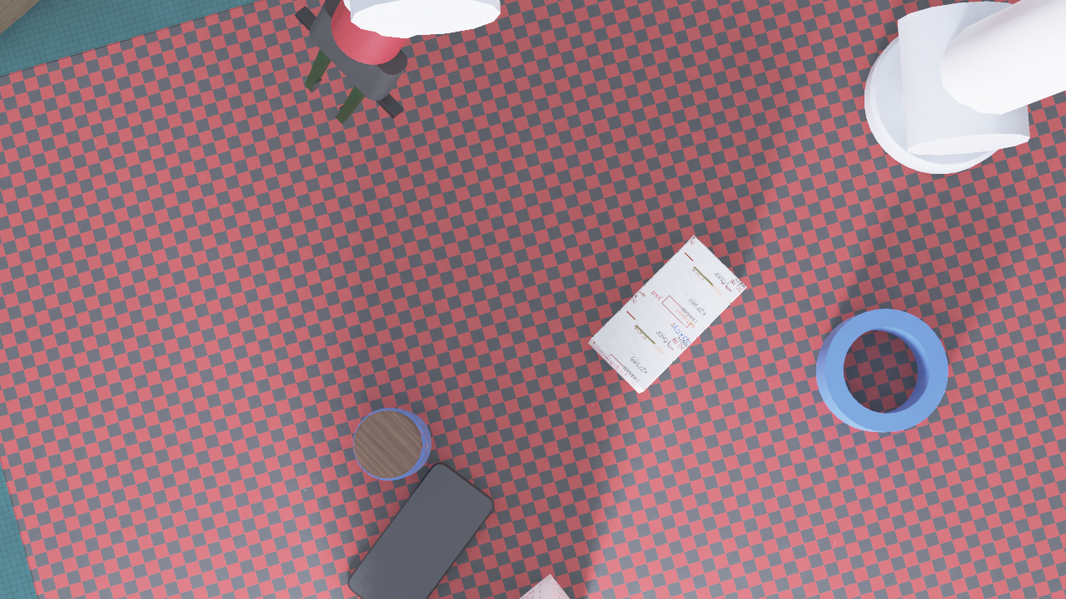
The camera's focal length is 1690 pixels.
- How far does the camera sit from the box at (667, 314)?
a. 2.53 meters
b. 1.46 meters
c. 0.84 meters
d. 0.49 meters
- b
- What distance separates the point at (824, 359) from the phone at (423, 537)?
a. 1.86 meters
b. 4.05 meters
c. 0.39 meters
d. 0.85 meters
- c
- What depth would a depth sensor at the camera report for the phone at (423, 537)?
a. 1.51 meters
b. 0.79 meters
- a
